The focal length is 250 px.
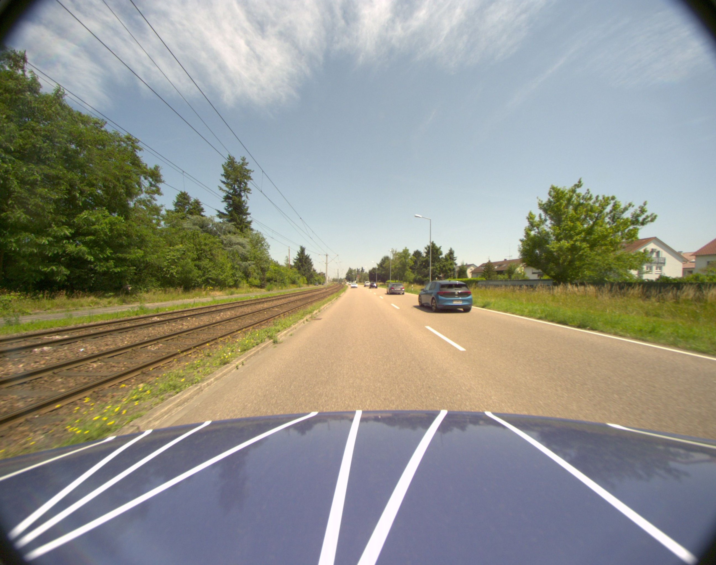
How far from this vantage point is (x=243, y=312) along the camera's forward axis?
13.7m

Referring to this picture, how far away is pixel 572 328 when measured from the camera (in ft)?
26.2

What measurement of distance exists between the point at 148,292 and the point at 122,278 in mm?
2146

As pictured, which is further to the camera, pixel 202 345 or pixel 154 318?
pixel 154 318

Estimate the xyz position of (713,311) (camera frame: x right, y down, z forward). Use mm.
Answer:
(11312, 851, 8032)

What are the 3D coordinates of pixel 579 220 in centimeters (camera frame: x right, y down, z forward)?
(1982, -587, 2265)

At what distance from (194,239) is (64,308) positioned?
14.3m

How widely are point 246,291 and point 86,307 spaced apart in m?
21.4

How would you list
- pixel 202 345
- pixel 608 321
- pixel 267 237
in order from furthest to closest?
pixel 267 237 → pixel 608 321 → pixel 202 345

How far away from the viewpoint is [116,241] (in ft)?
54.9

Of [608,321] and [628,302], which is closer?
[608,321]

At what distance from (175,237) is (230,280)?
358 inches

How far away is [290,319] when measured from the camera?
442 inches

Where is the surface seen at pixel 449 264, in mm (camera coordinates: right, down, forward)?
(18499, -4224, 51900)

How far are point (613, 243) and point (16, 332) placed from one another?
112ft

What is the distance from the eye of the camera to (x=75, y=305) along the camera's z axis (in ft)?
47.5

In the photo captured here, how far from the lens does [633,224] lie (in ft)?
70.0

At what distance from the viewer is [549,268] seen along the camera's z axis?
2453 cm

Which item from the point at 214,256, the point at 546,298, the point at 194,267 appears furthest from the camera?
the point at 214,256

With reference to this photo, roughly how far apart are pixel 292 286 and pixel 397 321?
55404 millimetres

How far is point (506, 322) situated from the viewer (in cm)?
965

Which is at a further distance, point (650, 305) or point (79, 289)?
point (79, 289)

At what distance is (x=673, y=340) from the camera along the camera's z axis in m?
6.28
